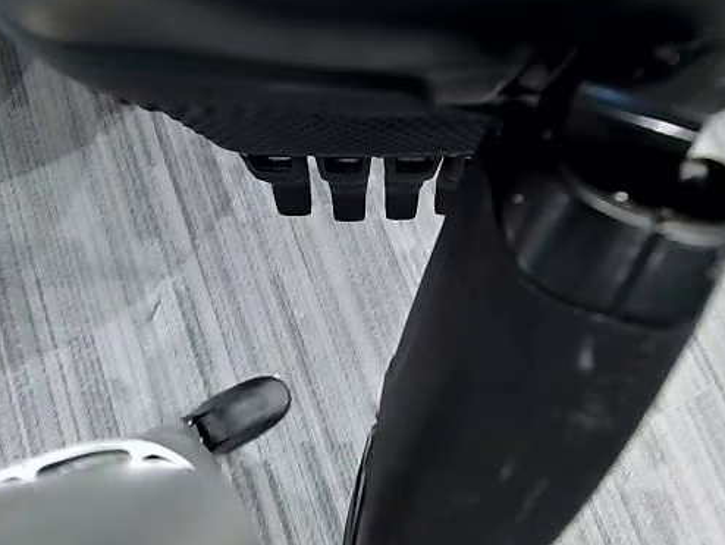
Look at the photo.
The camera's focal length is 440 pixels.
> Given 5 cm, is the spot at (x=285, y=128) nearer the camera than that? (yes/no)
No
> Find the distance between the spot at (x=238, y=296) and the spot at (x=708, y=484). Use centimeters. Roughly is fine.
Approx. 77 cm
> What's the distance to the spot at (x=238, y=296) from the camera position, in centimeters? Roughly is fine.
Approx. 63 cm
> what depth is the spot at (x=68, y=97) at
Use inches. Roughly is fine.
Approx. 25 in
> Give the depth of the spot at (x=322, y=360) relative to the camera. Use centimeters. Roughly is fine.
Approx. 62 cm
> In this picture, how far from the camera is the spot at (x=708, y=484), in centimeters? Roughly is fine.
Approx. 66 cm
